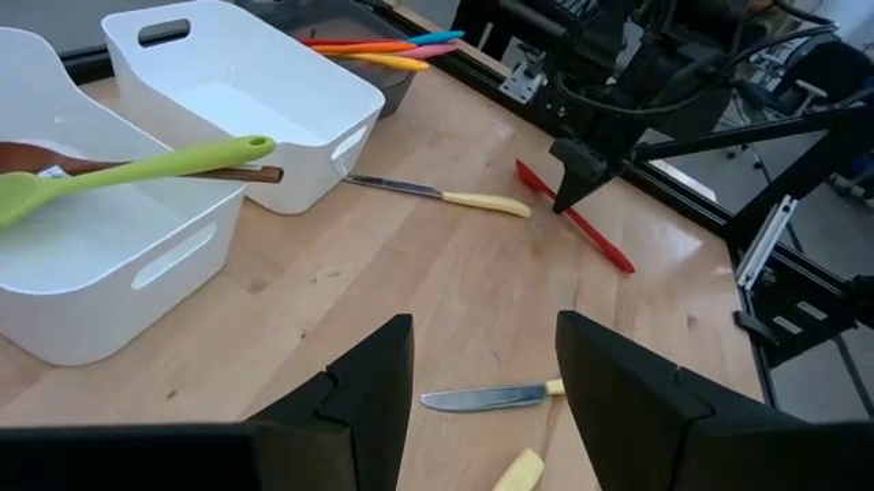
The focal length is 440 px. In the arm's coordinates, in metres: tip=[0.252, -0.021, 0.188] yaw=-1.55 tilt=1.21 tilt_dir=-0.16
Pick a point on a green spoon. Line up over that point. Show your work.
Green spoon: pixel (130, 172)
Where the gripper would land: below the image
Error right in the image ≈ -0.153 m
Error up in the image ≈ 0.154 m
Image right, in the arm's axes = (cos(yaw), sin(yaw)) = (cos(-1.55), sin(-1.55)) = (0.021, -1.000)
Image up, in the arm's axes = (-sin(yaw), cos(yaw)) = (1.000, 0.021)
Move = error right × image right + error up × image up = -0.153 × (0.021, -1.000) + 0.154 × (1.000, 0.021) = (0.151, 0.156) m
Goal = tip + move = (0.252, -0.021) + (0.151, 0.156) = (0.403, 0.135) m
Length of the move = √(0.151² + 0.156²) = 0.217 m
Lined up already (within 0.02 m)? 0.217 ≥ 0.02, so no
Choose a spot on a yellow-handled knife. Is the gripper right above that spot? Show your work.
Yellow-handled knife: pixel (481, 400)
Where the gripper would land: below the image
Error right in the image ≈ 0.106 m
Error up in the image ≈ 0.091 m
Image right, in the arm's axes = (cos(yaw), sin(yaw)) = (cos(-1.55), sin(-1.55)) = (0.021, -1.000)
Image up, in the arm's axes = (-sin(yaw), cos(yaw)) = (1.000, 0.021)
Move = error right × image right + error up × image up = 0.106 × (0.021, -1.000) + 0.091 × (1.000, 0.021) = (0.093, -0.104) m
Goal = tip + move = (0.252, -0.021) + (0.093, -0.104) = (0.345, -0.125) m
Length of the move = √(0.093² + (-0.104)²) = 0.140 m
Lined up (within 0.02 m)? 0.140 ≥ 0.02, so no
